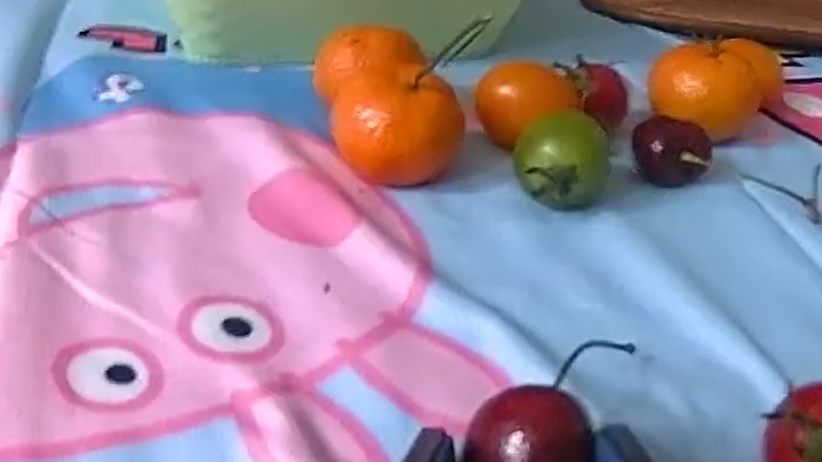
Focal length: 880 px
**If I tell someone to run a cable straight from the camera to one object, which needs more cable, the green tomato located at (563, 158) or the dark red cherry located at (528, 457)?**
the green tomato

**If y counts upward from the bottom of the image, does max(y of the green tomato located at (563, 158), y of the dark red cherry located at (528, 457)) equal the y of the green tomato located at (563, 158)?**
yes

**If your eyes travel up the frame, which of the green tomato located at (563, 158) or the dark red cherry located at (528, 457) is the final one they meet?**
the green tomato

